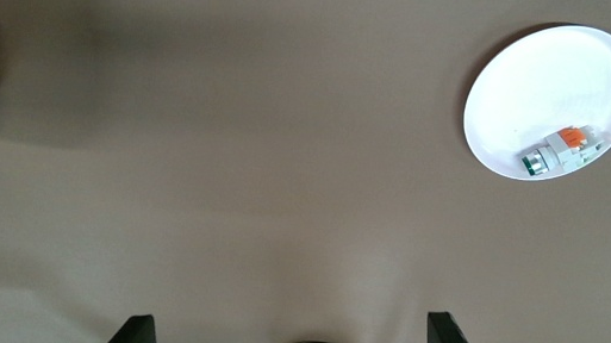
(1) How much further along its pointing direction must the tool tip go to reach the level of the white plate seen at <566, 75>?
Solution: About 0.339 m.
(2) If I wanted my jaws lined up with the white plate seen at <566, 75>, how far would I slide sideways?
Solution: Right: 0.276 m.
